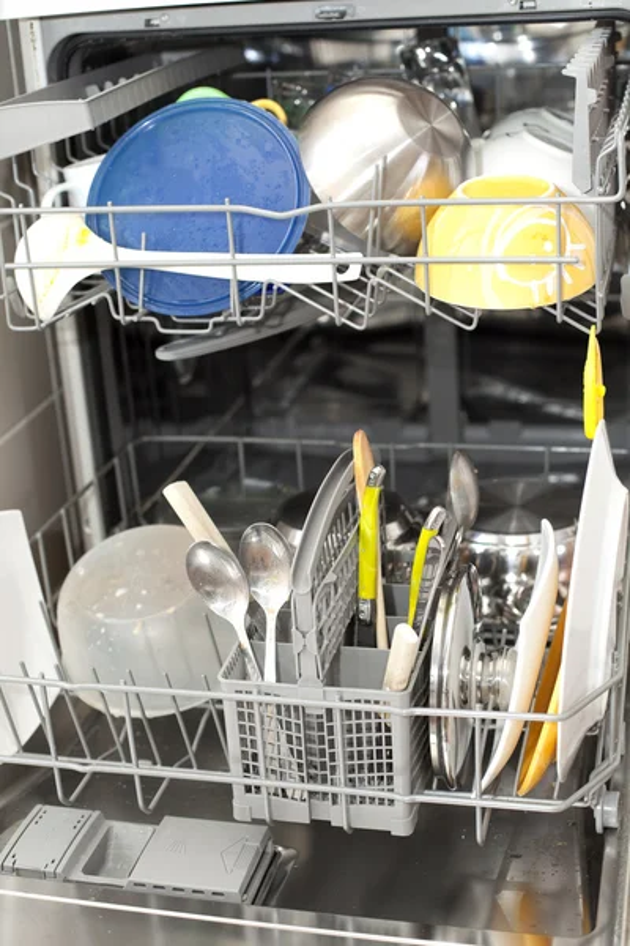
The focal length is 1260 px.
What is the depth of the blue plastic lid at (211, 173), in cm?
99.0
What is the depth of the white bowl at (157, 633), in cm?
115.0
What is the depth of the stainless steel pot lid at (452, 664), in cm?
91.6
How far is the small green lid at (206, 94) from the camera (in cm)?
104.3
